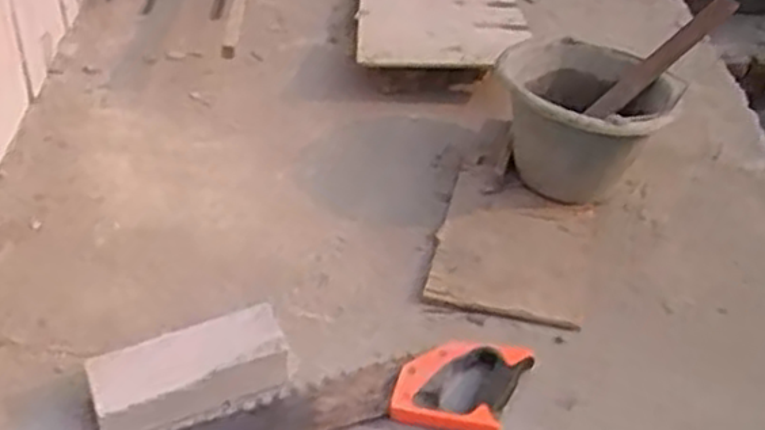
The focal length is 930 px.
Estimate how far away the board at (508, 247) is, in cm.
125.6
